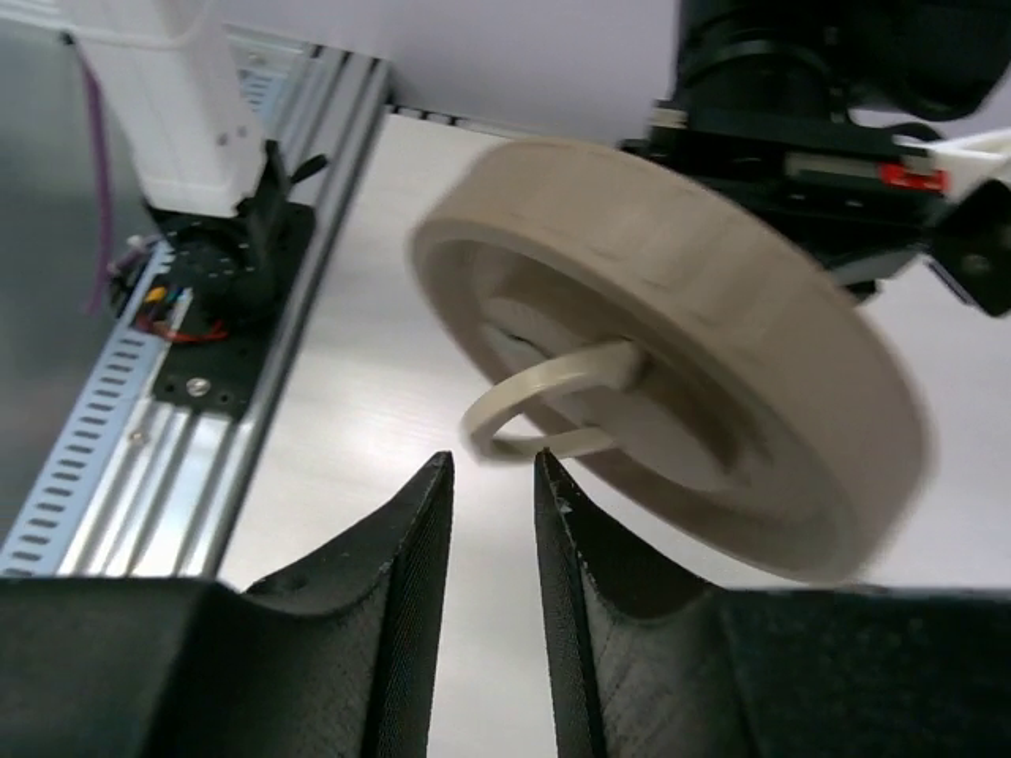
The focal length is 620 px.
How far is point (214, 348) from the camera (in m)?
0.47
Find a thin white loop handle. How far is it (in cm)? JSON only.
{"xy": [612, 363], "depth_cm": 11.5}
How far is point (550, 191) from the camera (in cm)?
9.9
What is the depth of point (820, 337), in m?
0.09
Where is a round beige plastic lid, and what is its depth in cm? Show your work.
Pixel: (643, 378)
Edge pixels: (413, 247), (928, 455)
Apparent span = sqrt((928 - 413)^2 + (455 - 247)^2) = 555 px
Physical span: about 10.5 cm
Depth = focal length * physical span / apparent span = 620 * 10.5 / 555 = 11.7 cm
